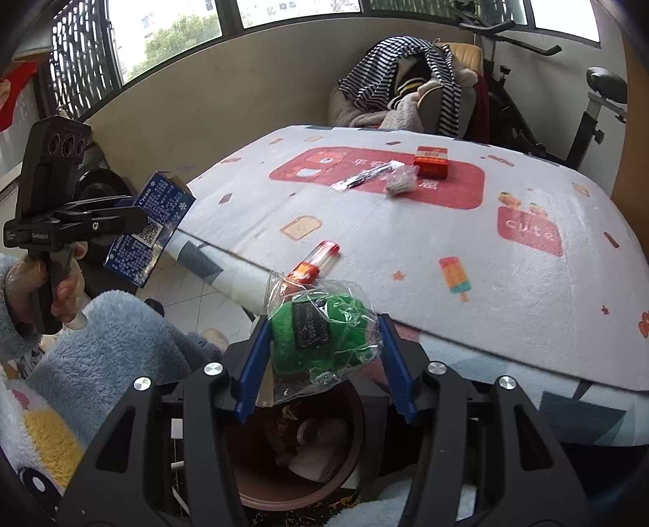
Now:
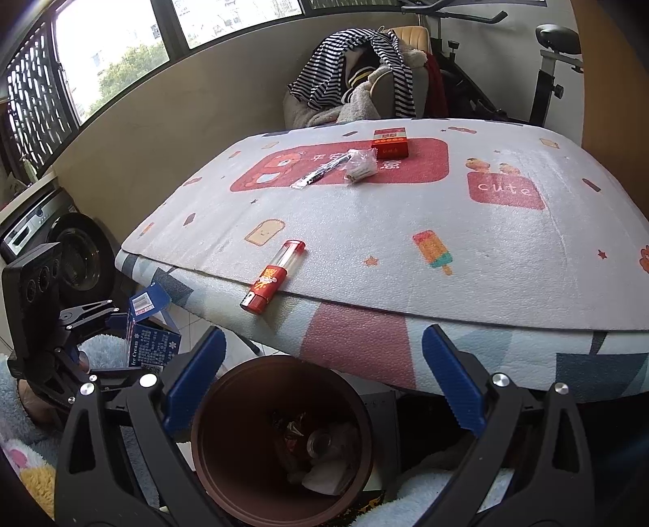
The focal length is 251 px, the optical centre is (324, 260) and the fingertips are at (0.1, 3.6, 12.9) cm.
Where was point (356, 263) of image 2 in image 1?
[384, 275]
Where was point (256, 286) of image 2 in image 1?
[289, 279]
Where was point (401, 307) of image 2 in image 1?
[418, 323]
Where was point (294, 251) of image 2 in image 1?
[328, 252]
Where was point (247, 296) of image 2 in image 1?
[278, 286]
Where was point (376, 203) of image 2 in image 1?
[410, 220]
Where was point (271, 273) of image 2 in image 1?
[305, 269]
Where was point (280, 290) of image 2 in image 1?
[310, 286]
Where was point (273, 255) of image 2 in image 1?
[308, 252]
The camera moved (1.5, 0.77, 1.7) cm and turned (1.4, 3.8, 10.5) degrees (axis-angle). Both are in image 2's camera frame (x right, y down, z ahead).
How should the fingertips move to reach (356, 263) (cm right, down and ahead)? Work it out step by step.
Match in image 1: (384, 275)
Lens distortion: too large to triangulate
Depth by eye ≈ 20.9 cm
Right of the camera = (x - centre x) * depth / focal length = (356 - 324) * 20.9 / 251 = 2.7 cm
Down from the camera = (y - centre y) * depth / focal length = (263 - 260) * 20.9 / 251 = 0.2 cm
Offset = (right, down, depth) - fingertips = (2.7, 0.2, 20.9) - (0.1, 3.6, 12.9) = (2.6, -3.4, 8.0) cm
Would closing now pinch that exact spot? no
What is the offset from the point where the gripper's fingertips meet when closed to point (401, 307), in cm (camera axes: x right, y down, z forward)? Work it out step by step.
Match in image 1: (418, 323)
Lens distortion: small
With the camera's turn undone = (418, 323) rotated by (-1.4, -3.8, -10.5) degrees = (410, 312)
Parallax in x = 410 - 401 = 9 px, too small to triangulate
Depth by eye ≈ 16.7 cm
Right of the camera ≈ 5.4 cm
Down from the camera ≈ 3.3 cm
Offset = (right, down, depth) - fingertips = (5.4, 3.3, 16.7) - (0.1, 3.6, 12.9) = (5.3, -0.3, 3.8) cm
Would closing now pinch that exact spot? no
